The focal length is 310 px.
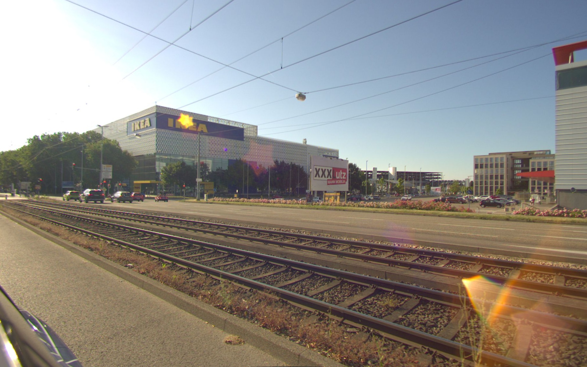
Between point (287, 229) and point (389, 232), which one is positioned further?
point (287, 229)

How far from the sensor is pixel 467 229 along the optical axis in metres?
12.6

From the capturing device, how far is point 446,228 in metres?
12.8

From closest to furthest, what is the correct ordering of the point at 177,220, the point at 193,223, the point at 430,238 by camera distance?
the point at 430,238, the point at 193,223, the point at 177,220

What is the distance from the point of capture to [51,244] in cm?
800

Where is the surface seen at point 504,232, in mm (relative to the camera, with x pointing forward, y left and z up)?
(11720, -8277, -1858)

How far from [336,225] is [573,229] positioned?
10157 mm

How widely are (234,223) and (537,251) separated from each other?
11.3 metres

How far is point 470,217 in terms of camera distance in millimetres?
20275

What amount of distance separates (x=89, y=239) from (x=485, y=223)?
17968mm

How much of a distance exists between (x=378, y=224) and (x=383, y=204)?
16747 millimetres

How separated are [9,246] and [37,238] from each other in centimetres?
133

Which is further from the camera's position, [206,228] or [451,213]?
[451,213]

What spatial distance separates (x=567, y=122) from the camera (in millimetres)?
52567

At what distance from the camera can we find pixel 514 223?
1646 cm

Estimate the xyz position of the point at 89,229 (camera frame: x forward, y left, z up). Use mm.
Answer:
(13244, 8656, -2001)

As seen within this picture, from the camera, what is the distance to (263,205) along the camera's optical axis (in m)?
35.0

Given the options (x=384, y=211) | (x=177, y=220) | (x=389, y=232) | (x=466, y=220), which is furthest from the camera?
(x=384, y=211)

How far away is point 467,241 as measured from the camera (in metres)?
9.44

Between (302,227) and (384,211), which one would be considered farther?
(384,211)

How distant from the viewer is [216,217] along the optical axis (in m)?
17.4

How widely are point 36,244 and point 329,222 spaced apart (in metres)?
11.1

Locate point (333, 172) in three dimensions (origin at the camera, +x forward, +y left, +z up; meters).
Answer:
(40.12, -5.85, 1.22)
